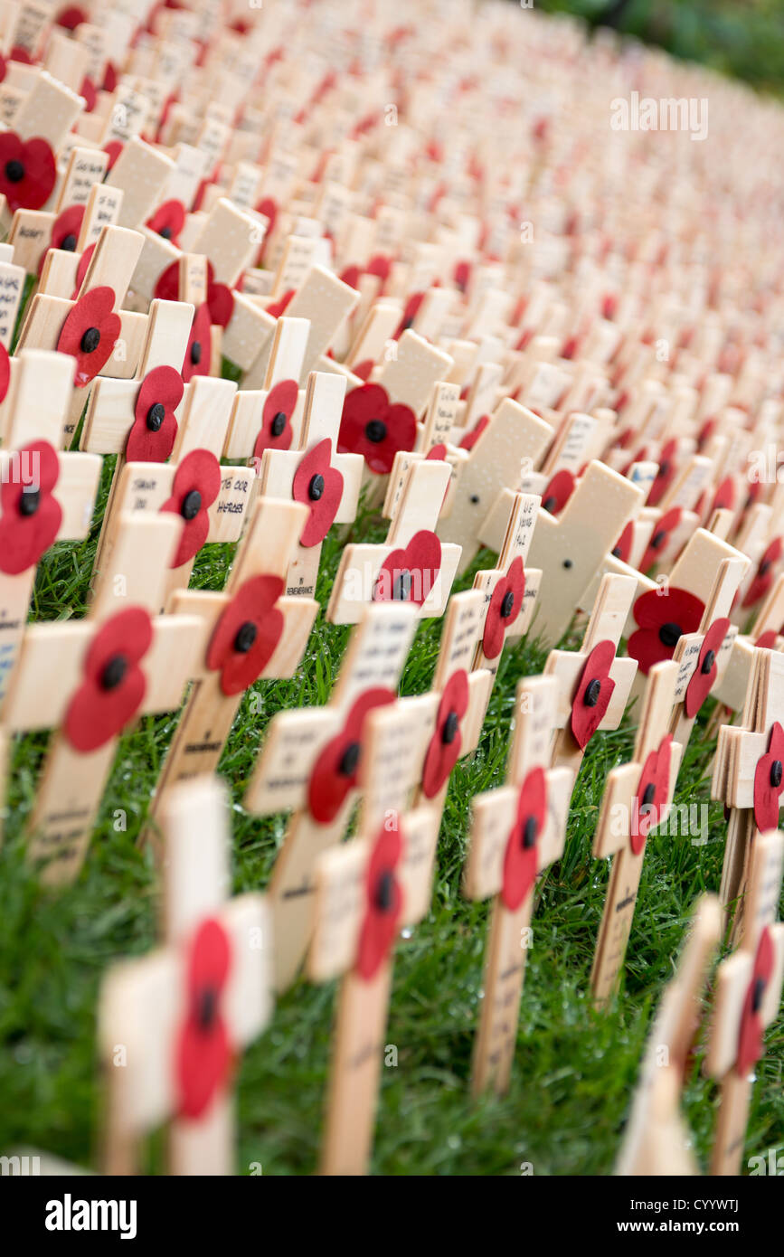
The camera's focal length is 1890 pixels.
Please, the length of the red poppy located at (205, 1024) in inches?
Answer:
I'd guess 2.2 in.
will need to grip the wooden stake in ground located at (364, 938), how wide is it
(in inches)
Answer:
Around 0.9 in across.
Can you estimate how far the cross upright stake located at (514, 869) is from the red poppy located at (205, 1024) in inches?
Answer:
Estimated: 6.5 in.
